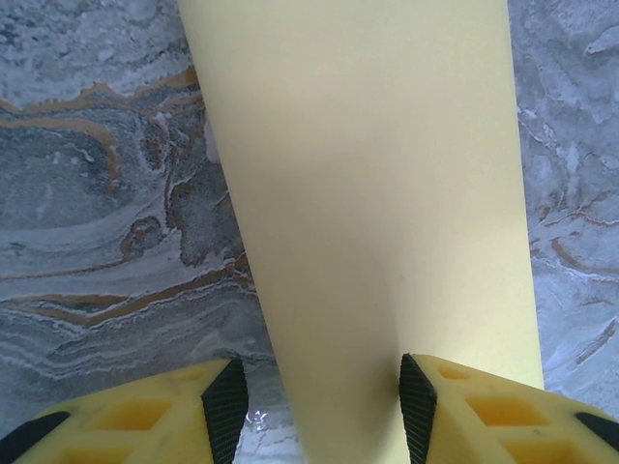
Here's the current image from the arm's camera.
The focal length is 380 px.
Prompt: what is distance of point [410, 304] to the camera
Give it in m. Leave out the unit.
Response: 0.105

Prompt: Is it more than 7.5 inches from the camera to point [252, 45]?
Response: No

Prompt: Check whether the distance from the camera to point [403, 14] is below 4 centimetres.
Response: No

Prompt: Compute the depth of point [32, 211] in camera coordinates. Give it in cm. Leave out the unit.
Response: 7.3

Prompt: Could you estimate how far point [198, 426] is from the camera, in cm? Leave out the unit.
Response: 6.6

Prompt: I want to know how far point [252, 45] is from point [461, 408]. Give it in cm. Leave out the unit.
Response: 8.2

